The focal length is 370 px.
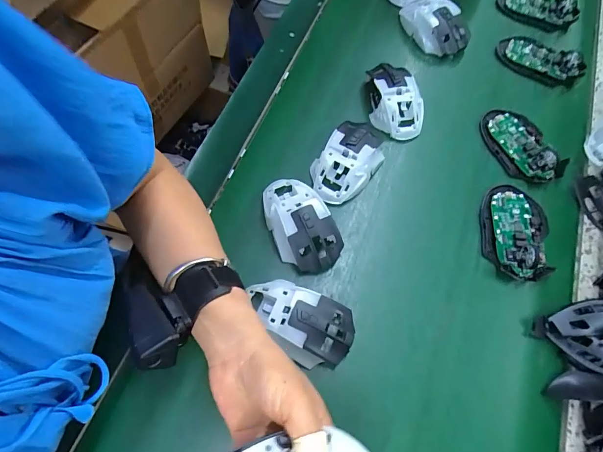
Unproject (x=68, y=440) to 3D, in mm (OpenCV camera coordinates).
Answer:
(-200, 184, 318)

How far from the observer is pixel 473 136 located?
0.47 metres

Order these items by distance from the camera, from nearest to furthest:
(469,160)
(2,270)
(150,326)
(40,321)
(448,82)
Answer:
(2,270), (40,321), (150,326), (469,160), (448,82)

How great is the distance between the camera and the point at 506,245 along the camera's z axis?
40.6 cm

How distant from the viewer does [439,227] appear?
1.393ft

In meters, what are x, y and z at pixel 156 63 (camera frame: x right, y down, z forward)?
(-0.379, -0.426, 0.969)

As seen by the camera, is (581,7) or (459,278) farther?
(581,7)

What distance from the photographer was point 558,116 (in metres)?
0.49

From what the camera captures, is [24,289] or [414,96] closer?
[24,289]

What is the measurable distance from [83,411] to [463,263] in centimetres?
37.2

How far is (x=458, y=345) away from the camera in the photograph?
37.2 centimetres

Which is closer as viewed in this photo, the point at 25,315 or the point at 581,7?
the point at 25,315

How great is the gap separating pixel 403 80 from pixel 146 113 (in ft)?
1.03

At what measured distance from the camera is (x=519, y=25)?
1.892 ft

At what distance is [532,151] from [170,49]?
90.9 centimetres

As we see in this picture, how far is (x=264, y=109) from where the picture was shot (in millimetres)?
455

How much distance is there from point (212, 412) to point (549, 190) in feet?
1.46

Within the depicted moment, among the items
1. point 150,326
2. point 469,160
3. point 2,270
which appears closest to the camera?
point 2,270

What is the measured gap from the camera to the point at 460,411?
34.1 centimetres

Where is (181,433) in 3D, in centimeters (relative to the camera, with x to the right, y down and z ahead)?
(-10.5, 18.3, 32.7)

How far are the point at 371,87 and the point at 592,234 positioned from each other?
0.31 metres

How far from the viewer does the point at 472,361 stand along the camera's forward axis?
365 mm

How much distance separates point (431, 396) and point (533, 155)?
1.012 feet
